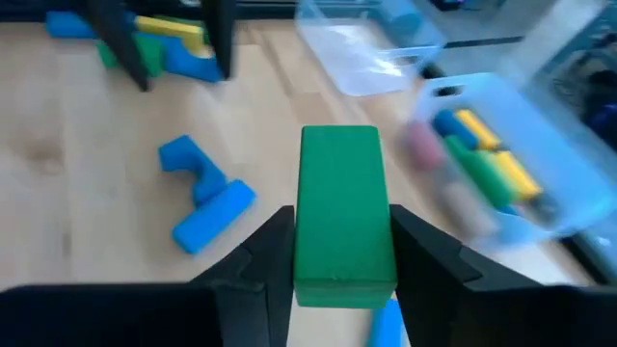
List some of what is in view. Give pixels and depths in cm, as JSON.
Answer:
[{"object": "green block", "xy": [337, 217], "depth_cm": 9.8}]

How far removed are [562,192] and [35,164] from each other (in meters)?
0.540

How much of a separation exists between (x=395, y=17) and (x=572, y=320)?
0.565 m

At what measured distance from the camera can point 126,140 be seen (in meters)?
0.305

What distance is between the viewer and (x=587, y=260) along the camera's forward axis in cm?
35.4

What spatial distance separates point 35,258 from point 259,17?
41.0 cm

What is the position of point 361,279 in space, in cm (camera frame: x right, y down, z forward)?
(1.5, 3.0, 8.7)

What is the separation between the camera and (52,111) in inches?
11.91

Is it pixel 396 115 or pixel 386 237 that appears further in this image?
pixel 396 115

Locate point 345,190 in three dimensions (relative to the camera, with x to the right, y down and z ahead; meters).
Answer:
(0.012, 0.006, 0.104)

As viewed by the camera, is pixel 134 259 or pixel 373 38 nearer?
pixel 134 259

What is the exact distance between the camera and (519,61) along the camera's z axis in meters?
2.659

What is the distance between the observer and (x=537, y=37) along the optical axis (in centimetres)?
307.3

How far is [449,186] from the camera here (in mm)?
341

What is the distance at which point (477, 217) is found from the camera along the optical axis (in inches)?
12.38

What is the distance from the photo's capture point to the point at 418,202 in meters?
0.352

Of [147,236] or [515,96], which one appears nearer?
[147,236]

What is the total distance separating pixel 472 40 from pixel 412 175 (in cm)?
285.8
